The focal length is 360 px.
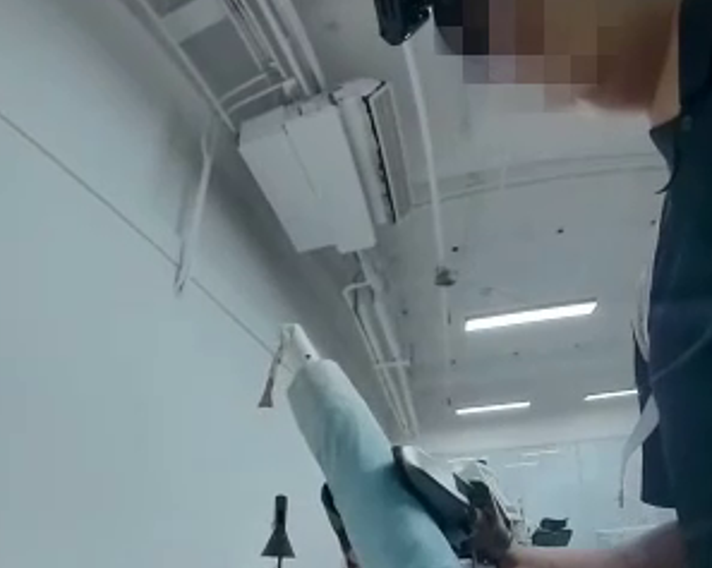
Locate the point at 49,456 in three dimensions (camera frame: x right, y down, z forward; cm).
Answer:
(-72.9, 37.5, 59.6)

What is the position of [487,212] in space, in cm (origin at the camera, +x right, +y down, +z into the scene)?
(96.4, -54.5, 277.4)

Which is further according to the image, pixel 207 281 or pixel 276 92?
pixel 276 92

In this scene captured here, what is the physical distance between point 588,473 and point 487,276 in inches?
118.43

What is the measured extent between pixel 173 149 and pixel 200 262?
536mm

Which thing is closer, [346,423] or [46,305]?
[346,423]

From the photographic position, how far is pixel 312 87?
1.890 metres

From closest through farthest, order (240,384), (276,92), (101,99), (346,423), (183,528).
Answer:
(346,423), (183,528), (101,99), (240,384), (276,92)

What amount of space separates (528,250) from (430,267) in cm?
81.3

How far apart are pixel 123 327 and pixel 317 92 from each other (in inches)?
60.58

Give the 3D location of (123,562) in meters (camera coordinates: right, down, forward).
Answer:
(-0.621, 0.738, 0.652)

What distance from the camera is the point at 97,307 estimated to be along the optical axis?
2.936ft

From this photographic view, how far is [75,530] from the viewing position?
569mm

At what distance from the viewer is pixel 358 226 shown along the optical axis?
7.091ft

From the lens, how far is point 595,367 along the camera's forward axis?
4.192 metres

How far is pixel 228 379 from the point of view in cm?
142.0

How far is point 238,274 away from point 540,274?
265.0 centimetres

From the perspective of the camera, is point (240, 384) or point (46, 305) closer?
point (46, 305)

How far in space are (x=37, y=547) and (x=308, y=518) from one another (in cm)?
156.4

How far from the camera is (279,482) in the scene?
1.567m

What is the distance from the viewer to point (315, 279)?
2827 millimetres

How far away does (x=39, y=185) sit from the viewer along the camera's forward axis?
2.683 feet

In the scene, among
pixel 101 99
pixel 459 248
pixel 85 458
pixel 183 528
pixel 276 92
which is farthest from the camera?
pixel 459 248
